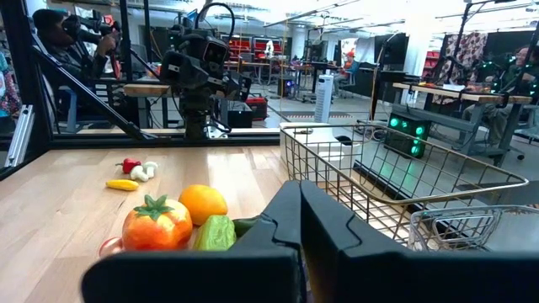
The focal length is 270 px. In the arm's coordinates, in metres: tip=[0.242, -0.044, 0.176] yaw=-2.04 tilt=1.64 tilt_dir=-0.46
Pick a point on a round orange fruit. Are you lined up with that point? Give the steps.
Round orange fruit: at (157, 223)
Where the gripper would land, going straight down: below the picture
Offset right in the picture ≈ -0.139 m
Offset up in the picture ≈ 0.194 m
Picture right, in the arm's axes = (cos(yaw), sin(yaw)) = (cos(-2.04), sin(-2.04)) = (-0.452, -0.892)
Picture up, in the arm's axes = (-sin(yaw), cos(yaw)) = (0.892, -0.452)
Move = offset right × picture right + offset up × picture up = -0.139 × (-0.452, -0.892) + 0.194 × (0.892, -0.452) = (0.236, 0.036) m
Target = tip + move = (0.242, -0.044) + (0.236, 0.036) = (0.478, -0.008) m
Distance to move = √(0.236² + 0.036²) = 0.239 m
Lined up (within 0.02 m)? 0.239 ≥ 0.02, so no
